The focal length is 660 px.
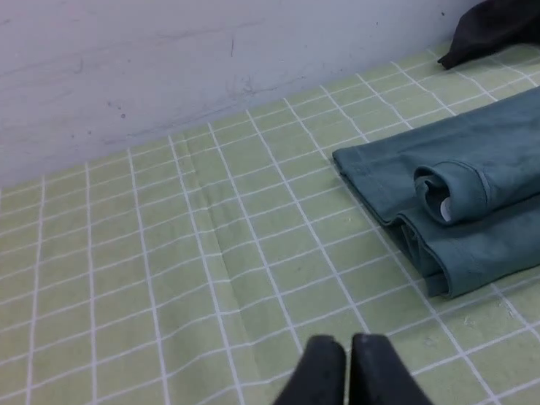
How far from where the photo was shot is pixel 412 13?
807 mm

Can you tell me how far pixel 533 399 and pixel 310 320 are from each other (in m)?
0.164

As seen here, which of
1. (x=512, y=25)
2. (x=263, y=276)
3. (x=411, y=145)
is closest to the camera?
(x=263, y=276)

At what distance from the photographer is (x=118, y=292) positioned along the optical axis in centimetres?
56.5

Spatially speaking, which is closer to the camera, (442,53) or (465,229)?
(465,229)

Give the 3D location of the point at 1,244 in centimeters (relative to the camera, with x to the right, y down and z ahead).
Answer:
(-26.2, 4.1, 67.6)

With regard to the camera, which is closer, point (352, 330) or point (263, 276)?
point (352, 330)

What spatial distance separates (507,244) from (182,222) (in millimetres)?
308

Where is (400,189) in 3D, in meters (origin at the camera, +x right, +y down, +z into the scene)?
(0.115, -0.012, 0.574)

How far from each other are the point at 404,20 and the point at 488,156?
1.152 ft

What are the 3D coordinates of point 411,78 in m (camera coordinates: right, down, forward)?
(0.168, -0.148, 0.773)

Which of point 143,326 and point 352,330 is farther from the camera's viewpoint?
point 143,326

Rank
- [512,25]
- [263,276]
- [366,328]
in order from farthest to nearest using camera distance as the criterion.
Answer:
[512,25], [263,276], [366,328]

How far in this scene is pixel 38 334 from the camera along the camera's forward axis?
54.5 centimetres

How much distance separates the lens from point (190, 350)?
481mm

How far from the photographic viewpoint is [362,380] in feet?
0.316

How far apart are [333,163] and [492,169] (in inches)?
8.00

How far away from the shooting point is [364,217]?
0.567 metres

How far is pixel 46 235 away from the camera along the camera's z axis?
2.202 feet

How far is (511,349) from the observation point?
1.339 feet

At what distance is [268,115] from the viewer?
0.778 meters

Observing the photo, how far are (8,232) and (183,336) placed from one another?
0.287 m

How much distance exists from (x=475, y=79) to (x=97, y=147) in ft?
1.458
